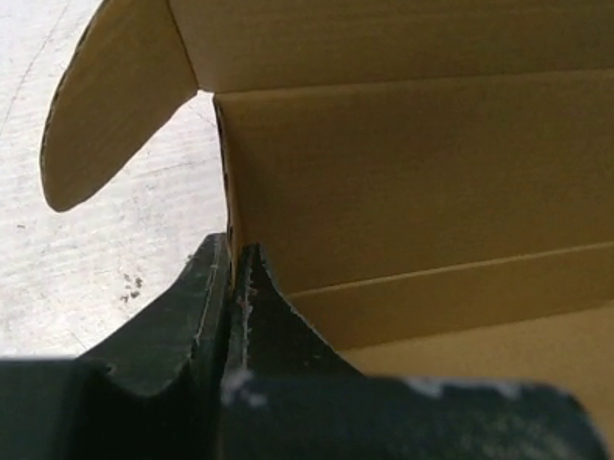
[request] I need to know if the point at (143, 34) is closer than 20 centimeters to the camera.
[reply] yes
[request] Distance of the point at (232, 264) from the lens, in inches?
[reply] approximately 4.9 inches
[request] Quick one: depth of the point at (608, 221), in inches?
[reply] approximately 8.0 inches
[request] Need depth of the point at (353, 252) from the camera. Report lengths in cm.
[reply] approximately 19.3 centimeters
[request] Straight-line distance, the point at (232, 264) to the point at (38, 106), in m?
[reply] approximately 0.194 meters
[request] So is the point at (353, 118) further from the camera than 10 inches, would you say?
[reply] no
